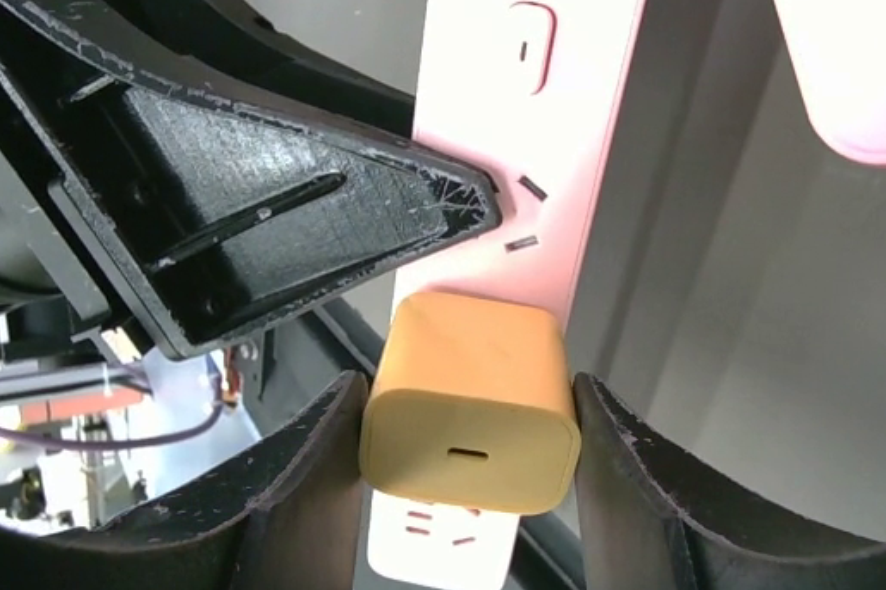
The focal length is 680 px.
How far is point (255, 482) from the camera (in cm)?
8.6
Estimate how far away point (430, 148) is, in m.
0.15
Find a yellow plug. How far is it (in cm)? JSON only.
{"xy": [470, 417], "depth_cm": 13.0}
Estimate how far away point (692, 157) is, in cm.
18.0
